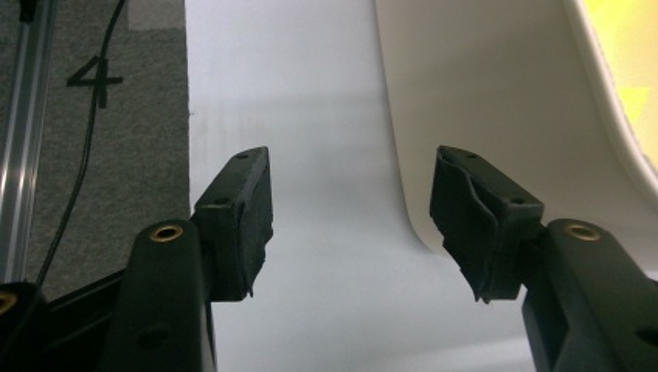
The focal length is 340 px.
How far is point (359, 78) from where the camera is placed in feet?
0.761

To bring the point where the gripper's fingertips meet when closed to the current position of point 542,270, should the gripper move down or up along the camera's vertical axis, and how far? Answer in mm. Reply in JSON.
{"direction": "down", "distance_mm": 23}

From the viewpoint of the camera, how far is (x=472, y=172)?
9.0 centimetres

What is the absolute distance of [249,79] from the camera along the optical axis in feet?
0.730

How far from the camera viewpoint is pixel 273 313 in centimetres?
19.0

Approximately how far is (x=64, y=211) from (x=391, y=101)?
0.891m

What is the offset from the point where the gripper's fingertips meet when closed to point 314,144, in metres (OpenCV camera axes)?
(-0.014, -0.022, 0.109)

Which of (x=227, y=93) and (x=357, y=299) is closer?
(x=357, y=299)

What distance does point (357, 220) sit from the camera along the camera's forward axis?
208mm

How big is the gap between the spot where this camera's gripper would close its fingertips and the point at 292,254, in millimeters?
105

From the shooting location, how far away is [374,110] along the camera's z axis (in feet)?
0.746

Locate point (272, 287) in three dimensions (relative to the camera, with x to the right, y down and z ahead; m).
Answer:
(-0.033, 0.058, 0.193)

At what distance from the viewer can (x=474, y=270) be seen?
87 mm

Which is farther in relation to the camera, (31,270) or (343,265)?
(31,270)

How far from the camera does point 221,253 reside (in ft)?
0.260

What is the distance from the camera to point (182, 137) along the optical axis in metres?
0.865

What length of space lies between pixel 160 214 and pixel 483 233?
86.1 centimetres

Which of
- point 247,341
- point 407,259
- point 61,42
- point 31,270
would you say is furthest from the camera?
point 61,42

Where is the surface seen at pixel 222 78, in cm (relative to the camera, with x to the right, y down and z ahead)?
(-7.0, -7.1, 22.0)

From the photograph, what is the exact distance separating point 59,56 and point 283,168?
1014 millimetres

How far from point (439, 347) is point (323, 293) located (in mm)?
75

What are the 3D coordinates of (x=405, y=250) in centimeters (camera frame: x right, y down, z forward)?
(4.7, 3.9, 20.7)

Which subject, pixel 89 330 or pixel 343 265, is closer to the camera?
pixel 89 330

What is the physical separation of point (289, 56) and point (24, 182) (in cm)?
90.3

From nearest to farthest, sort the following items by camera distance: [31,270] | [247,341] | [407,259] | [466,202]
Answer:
[466,202], [247,341], [407,259], [31,270]

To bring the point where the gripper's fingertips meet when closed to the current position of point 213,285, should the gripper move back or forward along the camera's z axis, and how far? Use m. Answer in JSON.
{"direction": "back", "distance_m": 0.027}
